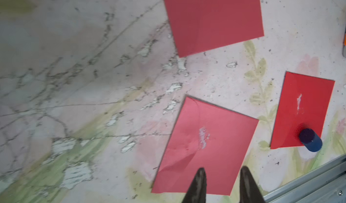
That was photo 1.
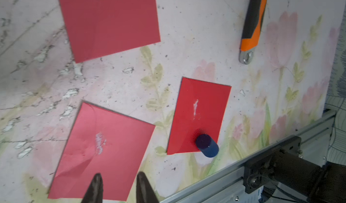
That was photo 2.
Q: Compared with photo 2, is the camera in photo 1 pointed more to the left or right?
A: left
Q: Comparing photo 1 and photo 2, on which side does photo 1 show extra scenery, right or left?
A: left
